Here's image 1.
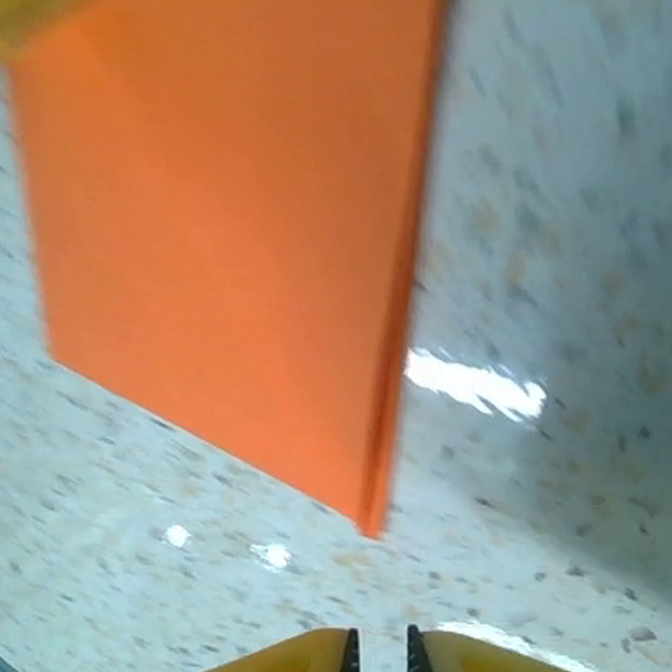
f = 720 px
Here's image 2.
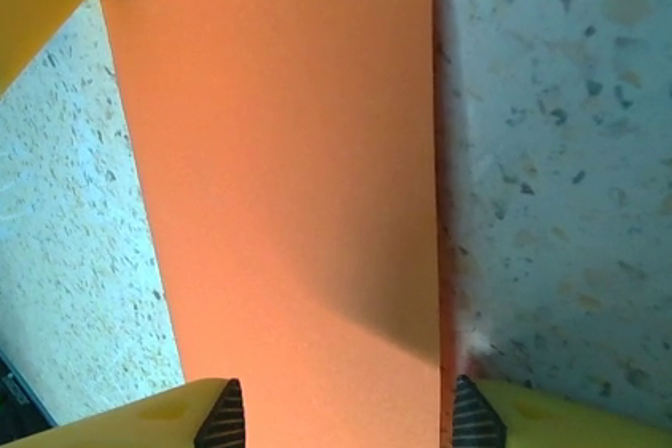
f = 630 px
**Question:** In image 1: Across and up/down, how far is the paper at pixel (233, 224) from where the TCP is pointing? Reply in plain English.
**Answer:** Move the gripper 2.4cm to the left and 4.6cm up.

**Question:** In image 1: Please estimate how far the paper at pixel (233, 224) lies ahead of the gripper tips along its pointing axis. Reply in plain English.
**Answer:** 4.8cm.

